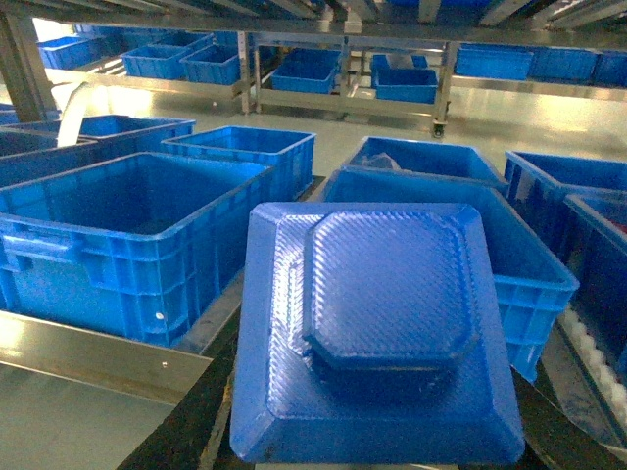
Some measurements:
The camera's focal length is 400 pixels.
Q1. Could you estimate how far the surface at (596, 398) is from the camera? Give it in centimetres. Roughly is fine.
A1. 47 cm.

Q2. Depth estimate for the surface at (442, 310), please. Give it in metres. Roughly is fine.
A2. 0.06 m.

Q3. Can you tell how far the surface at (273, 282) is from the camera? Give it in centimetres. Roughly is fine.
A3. 7 cm.

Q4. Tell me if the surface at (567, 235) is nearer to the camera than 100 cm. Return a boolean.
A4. True

